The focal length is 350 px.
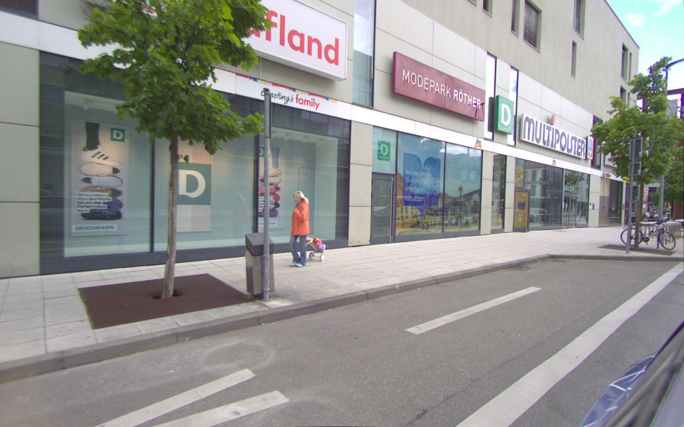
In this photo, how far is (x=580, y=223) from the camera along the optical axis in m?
24.0

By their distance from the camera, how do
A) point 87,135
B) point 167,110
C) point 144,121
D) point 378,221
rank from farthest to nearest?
point 378,221
point 87,135
point 144,121
point 167,110

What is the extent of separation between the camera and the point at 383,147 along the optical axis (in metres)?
11.5

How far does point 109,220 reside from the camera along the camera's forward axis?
7.57 m

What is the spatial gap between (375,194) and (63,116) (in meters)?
7.98

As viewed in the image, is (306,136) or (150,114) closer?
(150,114)

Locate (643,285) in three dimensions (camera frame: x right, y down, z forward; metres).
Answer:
(6.09, 1.46, 7.04)

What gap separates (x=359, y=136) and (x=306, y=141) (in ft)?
5.47

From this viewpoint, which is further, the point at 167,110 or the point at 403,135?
the point at 403,135

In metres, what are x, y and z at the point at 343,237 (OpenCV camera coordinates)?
(0.20, 0.80, 10.55)

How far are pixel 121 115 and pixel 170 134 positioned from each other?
0.68 metres

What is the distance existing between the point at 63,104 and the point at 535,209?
71.2 feet

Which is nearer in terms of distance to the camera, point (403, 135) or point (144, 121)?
point (144, 121)

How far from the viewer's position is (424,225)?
42.6 feet

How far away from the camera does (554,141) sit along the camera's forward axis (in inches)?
791

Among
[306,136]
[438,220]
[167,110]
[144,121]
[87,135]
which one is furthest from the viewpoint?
[438,220]

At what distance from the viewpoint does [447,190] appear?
14.0m

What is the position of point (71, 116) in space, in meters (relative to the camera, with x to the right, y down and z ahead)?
(-5.44, -1.83, 7.22)

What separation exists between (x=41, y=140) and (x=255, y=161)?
4756 millimetres

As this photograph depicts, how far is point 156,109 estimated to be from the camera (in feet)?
16.3

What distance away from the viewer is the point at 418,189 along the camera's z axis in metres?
12.8

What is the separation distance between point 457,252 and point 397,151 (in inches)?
147

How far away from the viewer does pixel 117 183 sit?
6769 millimetres
